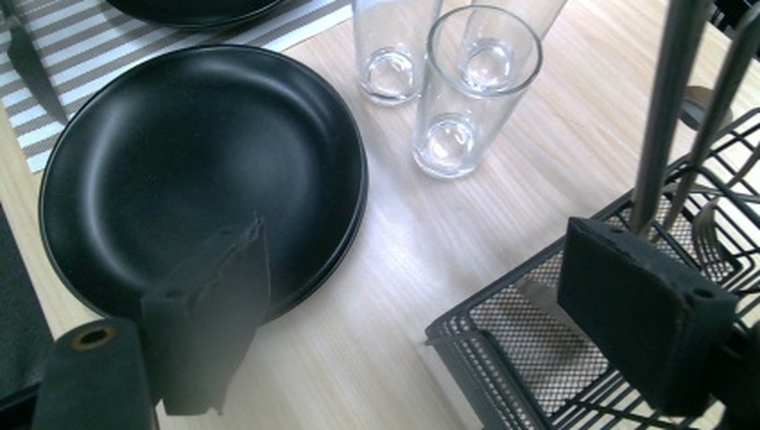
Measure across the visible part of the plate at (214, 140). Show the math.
True size ≈ 21.3 cm
Edges: (41, 186), (365, 181)
Size in pixels = √((365 − 41)² + (186 − 181)²) = 324 px
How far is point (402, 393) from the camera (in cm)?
25.0
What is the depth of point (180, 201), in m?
0.28
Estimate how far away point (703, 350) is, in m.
0.07
